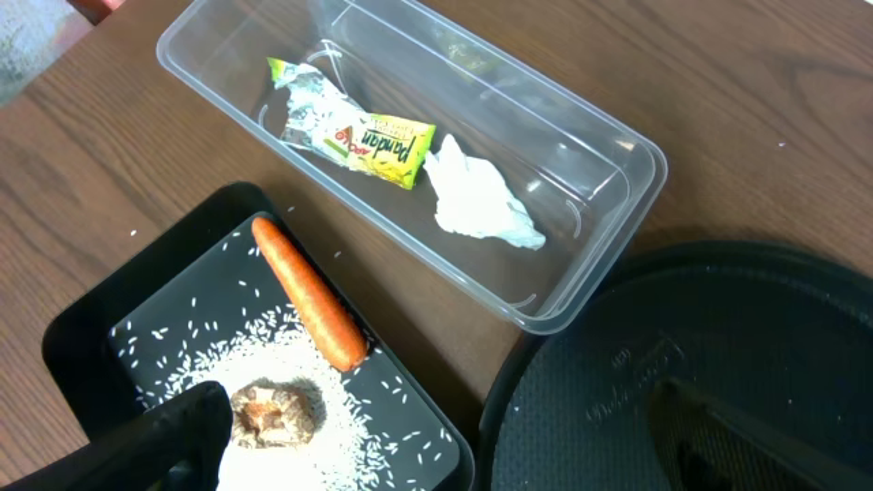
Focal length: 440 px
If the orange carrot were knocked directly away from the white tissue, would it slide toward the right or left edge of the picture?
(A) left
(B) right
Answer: (A)
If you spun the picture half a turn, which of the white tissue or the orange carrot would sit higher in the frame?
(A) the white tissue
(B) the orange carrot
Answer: (B)
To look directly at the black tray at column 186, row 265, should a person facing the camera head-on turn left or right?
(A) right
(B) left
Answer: (A)
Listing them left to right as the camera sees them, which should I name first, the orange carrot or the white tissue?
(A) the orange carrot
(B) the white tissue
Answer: (A)
